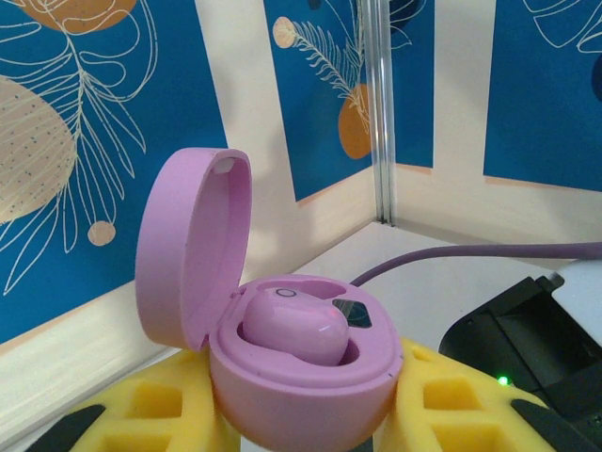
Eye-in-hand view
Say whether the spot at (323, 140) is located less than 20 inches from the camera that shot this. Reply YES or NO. NO
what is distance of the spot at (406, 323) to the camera about 22.7 inches
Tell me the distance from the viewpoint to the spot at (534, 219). about 27.6 inches
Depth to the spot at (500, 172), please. about 28.1 inches
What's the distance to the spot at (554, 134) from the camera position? about 24.6 inches
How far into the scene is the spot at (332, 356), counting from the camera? about 2.6 inches
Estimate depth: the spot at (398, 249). about 30.6 inches
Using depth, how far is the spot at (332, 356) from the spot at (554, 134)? about 28.4 inches
